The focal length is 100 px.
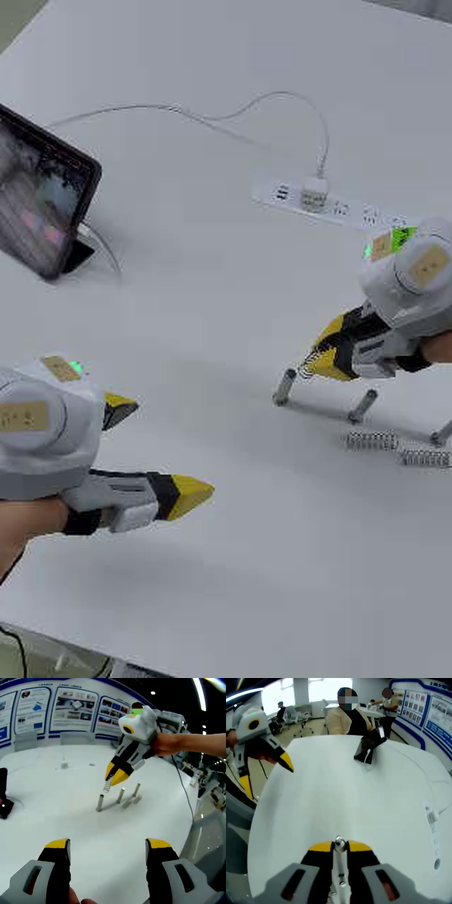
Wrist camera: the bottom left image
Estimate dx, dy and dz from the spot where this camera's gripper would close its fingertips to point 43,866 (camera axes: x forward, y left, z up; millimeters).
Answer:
(-75, 41, 11)

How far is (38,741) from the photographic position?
1.373 metres

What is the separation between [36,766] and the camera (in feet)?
1.350

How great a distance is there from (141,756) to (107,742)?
8.384 ft

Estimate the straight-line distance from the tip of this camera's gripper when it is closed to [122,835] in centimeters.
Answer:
14.2

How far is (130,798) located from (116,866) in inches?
10.24

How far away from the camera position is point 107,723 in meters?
2.048

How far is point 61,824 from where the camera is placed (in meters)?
0.219

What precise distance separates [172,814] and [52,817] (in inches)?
17.49

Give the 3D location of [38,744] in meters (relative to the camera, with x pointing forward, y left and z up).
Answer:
(1.408, 1.434, 0.934)

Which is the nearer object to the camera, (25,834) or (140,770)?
(25,834)

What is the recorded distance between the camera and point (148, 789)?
49.1 cm

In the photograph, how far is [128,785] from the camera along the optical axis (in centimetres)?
46.7

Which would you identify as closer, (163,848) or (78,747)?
(163,848)

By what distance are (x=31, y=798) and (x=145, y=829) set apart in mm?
376

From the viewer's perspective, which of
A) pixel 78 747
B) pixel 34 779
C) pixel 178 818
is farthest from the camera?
pixel 78 747

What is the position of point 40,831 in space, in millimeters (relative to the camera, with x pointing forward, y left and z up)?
(180, 173, -97)

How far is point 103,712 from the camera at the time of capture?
1.789m

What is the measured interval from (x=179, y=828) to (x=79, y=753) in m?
0.765

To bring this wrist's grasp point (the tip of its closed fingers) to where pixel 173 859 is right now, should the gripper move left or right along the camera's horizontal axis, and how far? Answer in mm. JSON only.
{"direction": "right", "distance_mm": 56}

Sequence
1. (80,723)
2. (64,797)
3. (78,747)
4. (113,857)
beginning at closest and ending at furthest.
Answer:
(113,857), (64,797), (78,747), (80,723)

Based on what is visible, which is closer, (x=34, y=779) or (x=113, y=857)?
(x=113, y=857)

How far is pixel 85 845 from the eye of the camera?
193mm

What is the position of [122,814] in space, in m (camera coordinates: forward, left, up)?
(0.303, -0.029, -0.073)

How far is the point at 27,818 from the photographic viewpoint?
189 millimetres

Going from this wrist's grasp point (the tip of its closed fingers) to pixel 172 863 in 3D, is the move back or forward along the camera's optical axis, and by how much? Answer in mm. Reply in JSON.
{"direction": "back", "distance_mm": 63}

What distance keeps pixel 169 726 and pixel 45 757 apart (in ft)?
12.914
